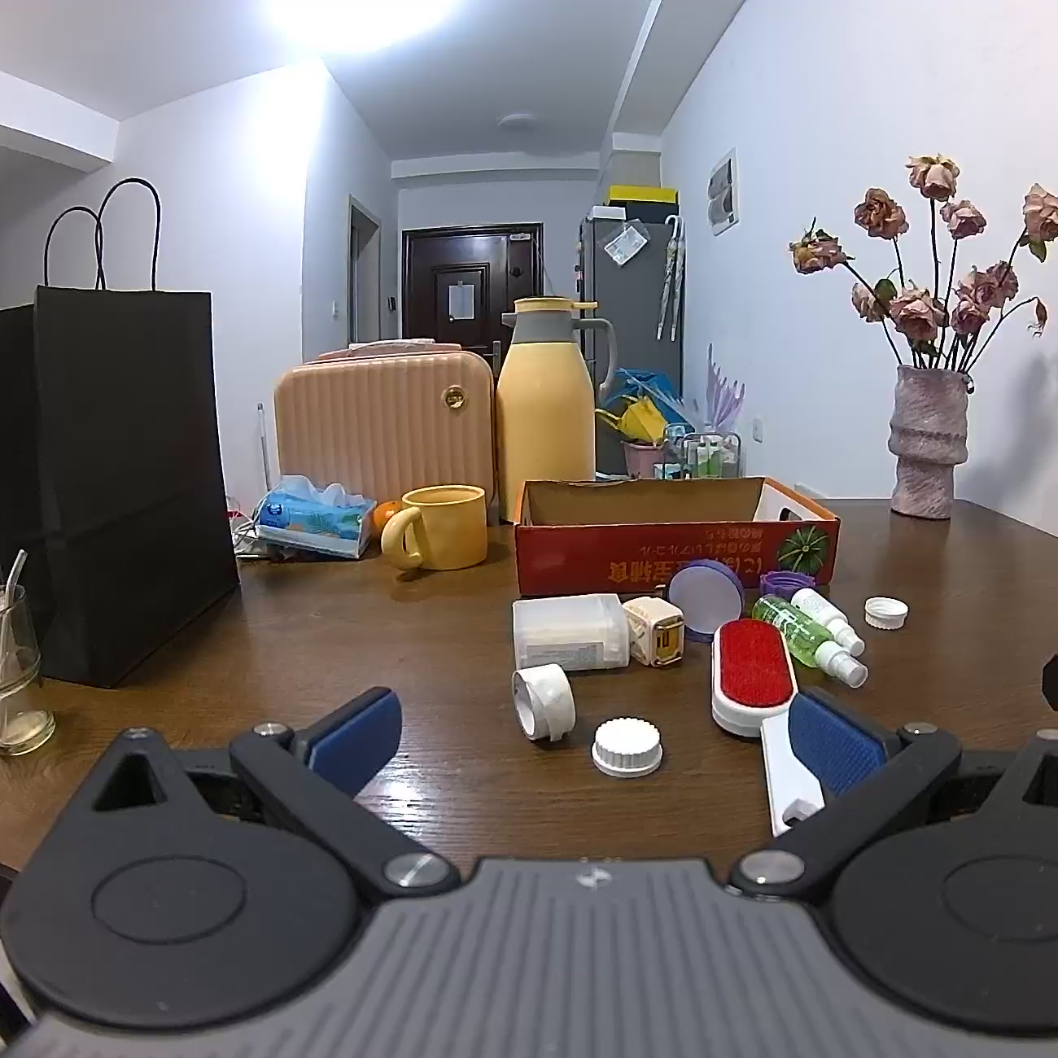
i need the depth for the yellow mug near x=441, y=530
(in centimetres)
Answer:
It's 64.5 cm away.
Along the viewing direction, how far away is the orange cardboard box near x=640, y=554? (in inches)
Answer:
Close to 22.7 in.
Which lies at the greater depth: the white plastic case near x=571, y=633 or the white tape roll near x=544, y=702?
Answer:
It's the white plastic case.
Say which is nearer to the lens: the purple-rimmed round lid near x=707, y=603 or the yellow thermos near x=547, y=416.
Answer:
I'd say the purple-rimmed round lid.
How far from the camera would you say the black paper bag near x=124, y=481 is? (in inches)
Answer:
About 15.9 in.
